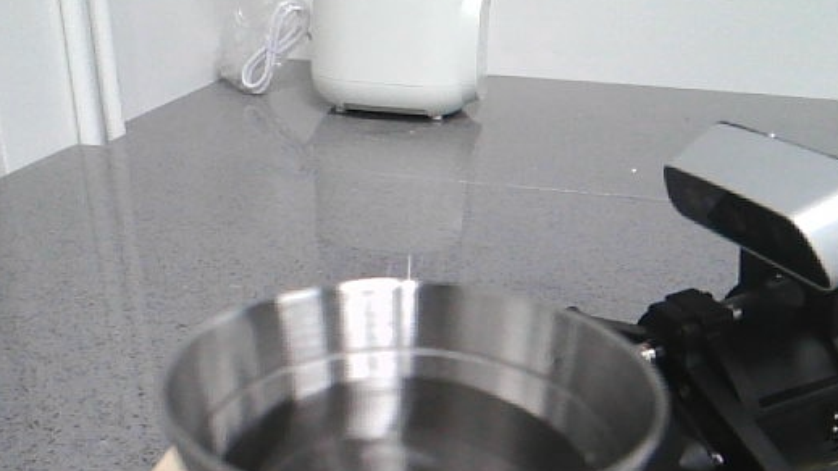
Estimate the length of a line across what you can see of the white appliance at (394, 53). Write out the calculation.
Actual size: about 20.4 cm
Endpoints: (312, 53), (485, 53)
Size in pixels = 485 - 312 = 173 px
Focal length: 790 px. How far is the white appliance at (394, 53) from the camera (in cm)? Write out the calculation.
Distance = focal length * actual size / size in pixels = 790 * 20.4 / 173 = 93.2 cm
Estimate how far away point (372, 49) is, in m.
0.914
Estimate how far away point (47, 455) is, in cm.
35.0
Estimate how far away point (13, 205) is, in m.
0.623
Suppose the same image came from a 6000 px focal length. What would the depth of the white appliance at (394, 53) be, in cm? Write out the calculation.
Distance = focal length * actual size / size in pixels = 6000 * 20.4 / 173 = 707.5 cm
